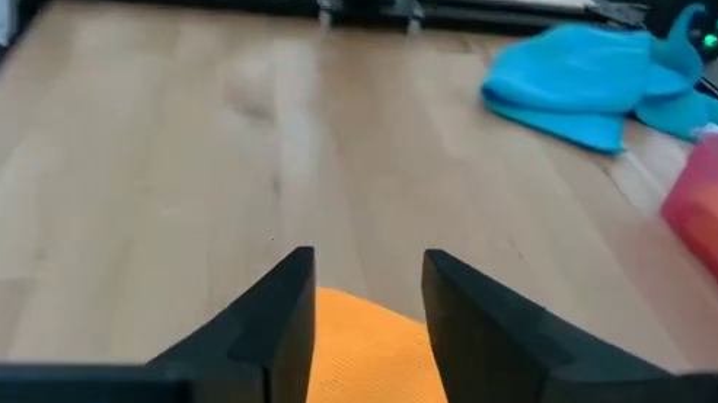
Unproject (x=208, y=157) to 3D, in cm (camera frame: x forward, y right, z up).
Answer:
(33.6, -11.1, 3.2)

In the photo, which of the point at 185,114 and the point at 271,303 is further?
the point at 185,114

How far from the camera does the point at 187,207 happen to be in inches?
11.73

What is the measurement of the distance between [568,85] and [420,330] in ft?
1.112

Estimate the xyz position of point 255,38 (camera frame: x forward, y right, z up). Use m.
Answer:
(0.476, -0.108, 0.169)

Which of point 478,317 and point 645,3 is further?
point 645,3

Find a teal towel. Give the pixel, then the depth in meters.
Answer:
(583, 76), 0.503 meters

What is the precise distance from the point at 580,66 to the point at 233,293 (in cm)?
44.3

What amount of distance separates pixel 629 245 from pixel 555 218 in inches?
2.15

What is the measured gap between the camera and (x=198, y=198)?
305 mm

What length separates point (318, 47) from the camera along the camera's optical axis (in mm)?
490

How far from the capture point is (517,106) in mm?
461

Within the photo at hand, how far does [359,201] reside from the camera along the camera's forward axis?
0.336 metres

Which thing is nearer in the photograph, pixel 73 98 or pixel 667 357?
pixel 667 357

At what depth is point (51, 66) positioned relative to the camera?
37.6 cm

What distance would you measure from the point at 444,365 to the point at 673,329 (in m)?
0.285

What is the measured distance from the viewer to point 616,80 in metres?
0.502

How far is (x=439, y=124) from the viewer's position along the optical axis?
1.404 ft
